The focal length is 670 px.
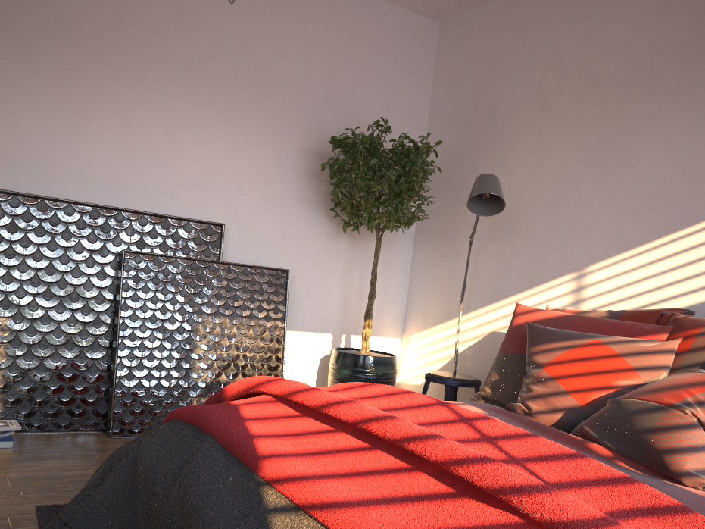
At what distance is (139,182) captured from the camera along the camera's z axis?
3.86 metres

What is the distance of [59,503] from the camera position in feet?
8.23

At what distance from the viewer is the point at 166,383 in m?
3.72

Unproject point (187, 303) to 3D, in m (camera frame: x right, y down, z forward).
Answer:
(-0.95, 0.22, 3.83)

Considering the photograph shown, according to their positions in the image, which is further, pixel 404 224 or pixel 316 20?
pixel 316 20

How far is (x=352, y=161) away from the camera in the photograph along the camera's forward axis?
4.16 metres

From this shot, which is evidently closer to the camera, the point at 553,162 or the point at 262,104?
the point at 553,162

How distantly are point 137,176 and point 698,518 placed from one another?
3326 millimetres

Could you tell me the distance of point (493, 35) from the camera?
447cm

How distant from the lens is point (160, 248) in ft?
12.6

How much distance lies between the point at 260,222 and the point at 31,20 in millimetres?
1639

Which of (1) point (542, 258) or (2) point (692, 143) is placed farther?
(1) point (542, 258)

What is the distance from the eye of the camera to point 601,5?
3.76 m

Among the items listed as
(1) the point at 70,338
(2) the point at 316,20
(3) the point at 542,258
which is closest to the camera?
(1) the point at 70,338

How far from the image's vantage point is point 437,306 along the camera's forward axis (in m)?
4.61

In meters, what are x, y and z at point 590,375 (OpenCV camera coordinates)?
(0.92, 0.43, 2.58)

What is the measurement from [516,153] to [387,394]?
94.8 inches

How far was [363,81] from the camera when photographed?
4.65 meters

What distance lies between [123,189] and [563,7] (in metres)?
2.73

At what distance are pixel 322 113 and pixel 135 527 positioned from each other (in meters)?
3.07

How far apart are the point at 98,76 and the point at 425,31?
2327 millimetres

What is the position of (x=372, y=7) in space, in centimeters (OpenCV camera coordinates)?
(14, -173, 466)

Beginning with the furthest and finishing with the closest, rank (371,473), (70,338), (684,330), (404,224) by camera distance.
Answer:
(404,224)
(70,338)
(684,330)
(371,473)
